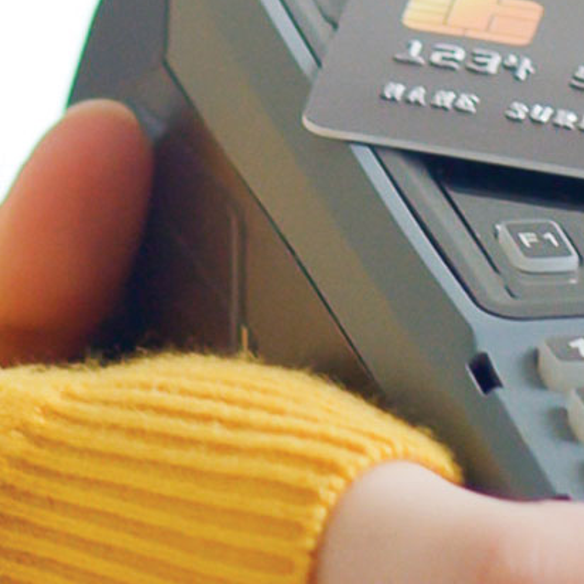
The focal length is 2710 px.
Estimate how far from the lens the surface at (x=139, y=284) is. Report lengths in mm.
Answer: about 309 mm
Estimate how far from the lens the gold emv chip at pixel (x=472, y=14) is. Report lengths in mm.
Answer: about 280 mm
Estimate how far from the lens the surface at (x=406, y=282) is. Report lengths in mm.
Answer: about 244 mm
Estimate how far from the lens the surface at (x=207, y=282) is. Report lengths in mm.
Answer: about 285 mm
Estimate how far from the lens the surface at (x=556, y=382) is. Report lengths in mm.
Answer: about 232 mm
